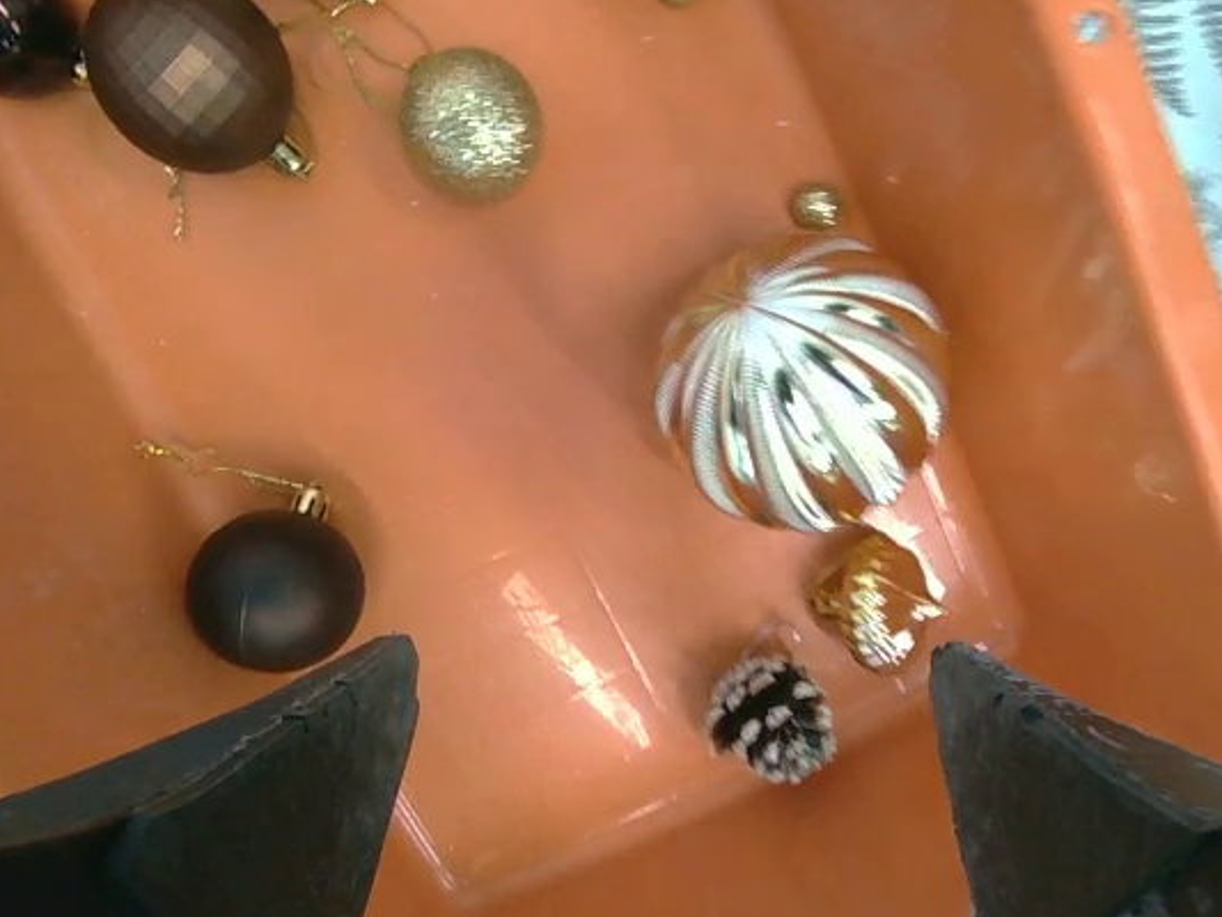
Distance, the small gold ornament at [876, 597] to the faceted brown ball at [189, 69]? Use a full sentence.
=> The direct distance between the small gold ornament at [876, 597] and the faceted brown ball at [189, 69] works out to 22.4 centimetres.
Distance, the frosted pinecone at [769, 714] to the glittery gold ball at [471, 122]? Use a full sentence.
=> The direct distance between the frosted pinecone at [769, 714] and the glittery gold ball at [471, 122] works out to 18.0 centimetres.
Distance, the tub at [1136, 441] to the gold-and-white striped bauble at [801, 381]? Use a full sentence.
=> The direct distance between the tub at [1136, 441] and the gold-and-white striped bauble at [801, 381] works out to 7.5 centimetres.
